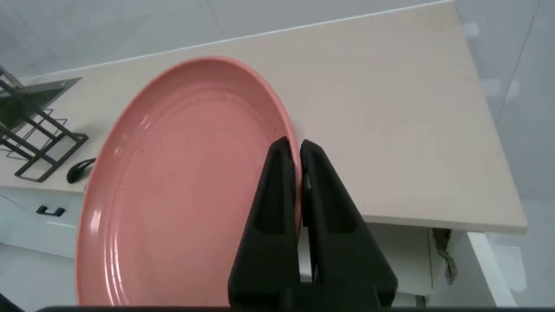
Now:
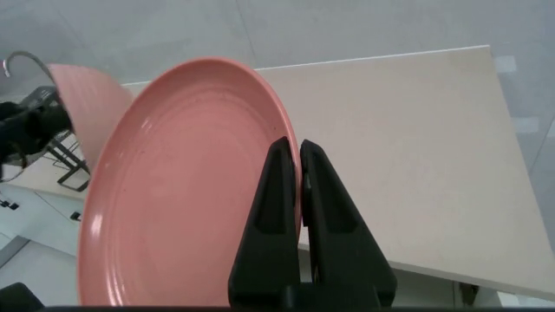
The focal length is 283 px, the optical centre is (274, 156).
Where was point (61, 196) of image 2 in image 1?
[21, 189]
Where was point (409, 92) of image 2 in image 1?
[379, 54]
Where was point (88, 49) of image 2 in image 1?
[36, 31]
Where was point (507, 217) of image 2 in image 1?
[476, 164]
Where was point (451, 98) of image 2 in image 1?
[419, 57]
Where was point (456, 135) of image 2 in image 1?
[425, 92]
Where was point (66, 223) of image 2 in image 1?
[30, 217]
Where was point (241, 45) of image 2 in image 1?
[205, 18]
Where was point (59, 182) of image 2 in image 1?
[17, 174]
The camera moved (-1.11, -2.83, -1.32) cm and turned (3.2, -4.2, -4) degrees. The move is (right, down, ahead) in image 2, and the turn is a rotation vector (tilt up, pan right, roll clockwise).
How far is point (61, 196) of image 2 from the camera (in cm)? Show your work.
Same point in image 1: (21, 189)
Lens distortion: small
Without the rotation = (21, 189) rotated by (-3.2, 4.2, 4) degrees = (53, 187)
Parallax in y = 187 - 196 = -9 px, too small to triangulate
Estimated depth: about 72.4 cm
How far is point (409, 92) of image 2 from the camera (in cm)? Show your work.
Same point in image 1: (379, 54)
Lens distortion: small
Without the rotation = (379, 54) rotated by (-3.2, 4.2, 4) degrees = (408, 77)
Parallax in y = 77 - 92 = -15 px
Pixels from centre = 77 - 156 = -79 px
Depth = (focal length * move down - pixels from centre * move ahead) / parallax = (283 * (-2.83) - (-79) * (-1.32)) / (-15) = (-800.89 - 104.28) / (-15) = -905.17 / (-15) = 60.3 cm
